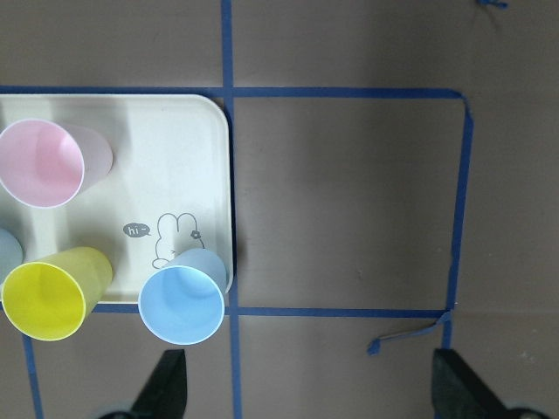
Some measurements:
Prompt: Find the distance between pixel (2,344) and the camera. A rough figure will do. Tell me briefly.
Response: 46 centimeters.

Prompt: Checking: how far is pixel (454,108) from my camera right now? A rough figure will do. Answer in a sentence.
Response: Its depth is about 40 centimeters.

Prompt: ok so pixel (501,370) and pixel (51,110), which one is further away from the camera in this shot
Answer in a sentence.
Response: Pixel (501,370) sits farther back.

